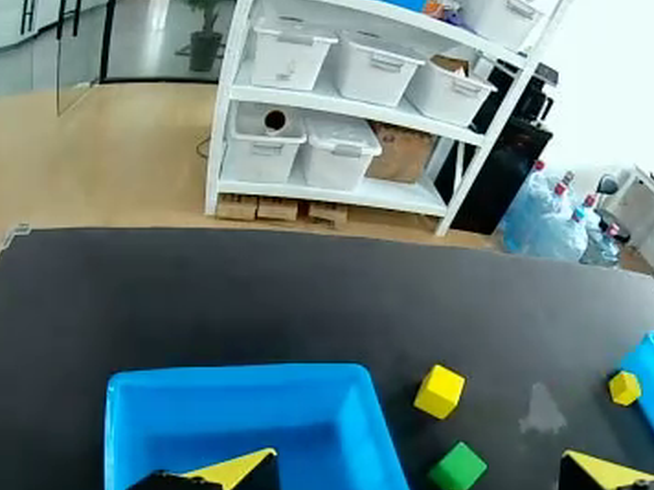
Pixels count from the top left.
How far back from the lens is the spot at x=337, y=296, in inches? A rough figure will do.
15
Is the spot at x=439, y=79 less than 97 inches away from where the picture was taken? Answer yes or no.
Yes
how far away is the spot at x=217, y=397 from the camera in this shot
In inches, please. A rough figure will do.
9
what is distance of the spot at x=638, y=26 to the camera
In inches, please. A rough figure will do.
62
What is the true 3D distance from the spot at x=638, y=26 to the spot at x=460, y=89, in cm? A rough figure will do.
160
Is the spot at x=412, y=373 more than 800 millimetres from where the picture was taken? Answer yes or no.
No
